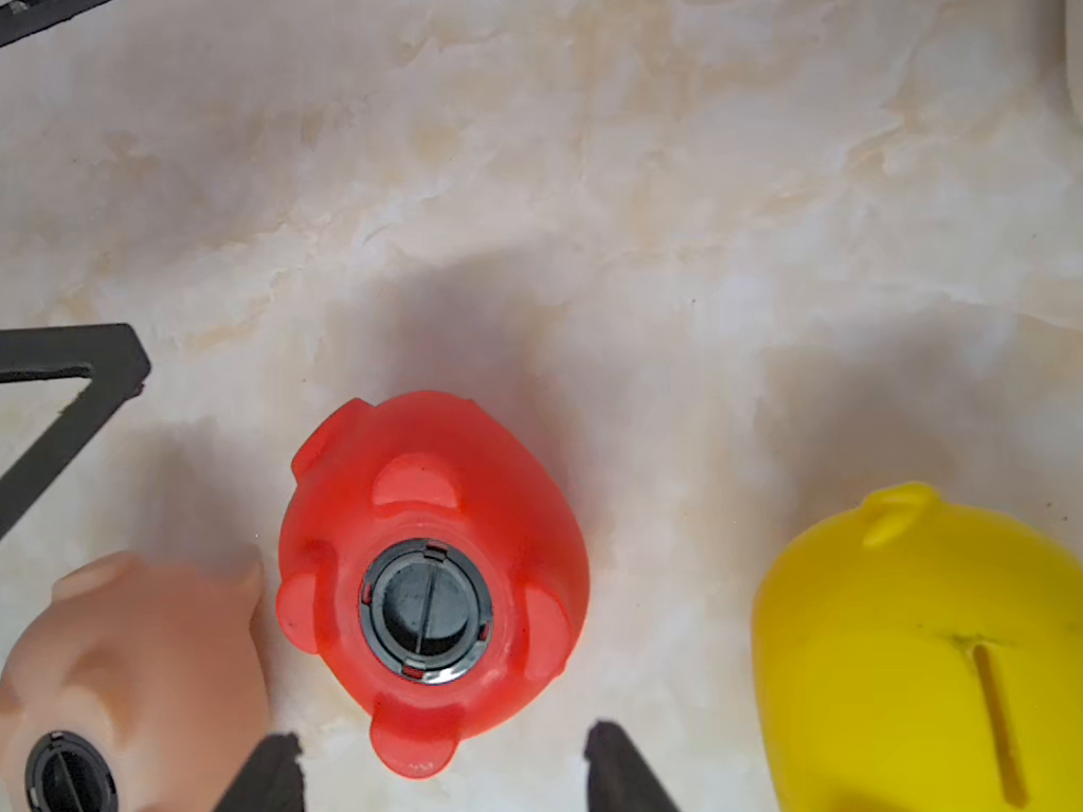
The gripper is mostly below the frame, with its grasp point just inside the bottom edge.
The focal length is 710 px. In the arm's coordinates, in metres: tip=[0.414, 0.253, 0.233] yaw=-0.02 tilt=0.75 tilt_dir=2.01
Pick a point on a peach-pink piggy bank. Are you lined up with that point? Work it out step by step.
Peach-pink piggy bank: pixel (118, 728)
Spot straight below the gripper: (648, 604)
Error right in the picture: about -0.174 m
Error up in the picture: about -0.040 m
Picture right, in the arm's axes = (cos(yaw), sin(yaw)) = (cos(-0.02), sin(-0.02)) = (1.000, -0.020)
Picture up, in the arm's axes = (-sin(yaw), cos(yaw)) = (0.020, 1.000)
Move = error right * picture right + error up * picture up = -0.174 * (1.000, -0.020) + (-0.040) * (0.020, 1.000) = (-0.175, -0.037) m
New position = tip + move = (0.414, 0.253) + (-0.175, -0.037) = (0.239, 0.216) m
Distance to move = sqrt((-0.175)^2 + (-0.037)^2) = 0.179 m
Lined up (within 0.02 m)? 0.179 >= 0.02, so no
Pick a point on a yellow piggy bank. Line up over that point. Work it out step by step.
Yellow piggy bank: pixel (971, 742)
Spot straight below the gripper: (648, 604)
Error right in the picture: about 0.085 m
Error up in the picture: about -0.016 m
Picture right, in the arm's axes = (cos(yaw), sin(yaw)) = (cos(-0.02), sin(-0.02)) = (1.000, -0.020)
Picture up, in the arm's axes = (-sin(yaw), cos(yaw)) = (0.020, 1.000)
Move = error right * picture right + error up * picture up = 0.085 * (1.000, -0.020) + (-0.016) * (0.020, 1.000) = (0.085, -0.018) m
New position = tip + move = (0.414, 0.253) + (0.085, -0.018) = (0.499, 0.235) m
Distance to move = sqrt(0.085^2 + (-0.018)^2) = 0.087 m
Already lined up (within 0.02 m)? 0.087 >= 0.02, so no
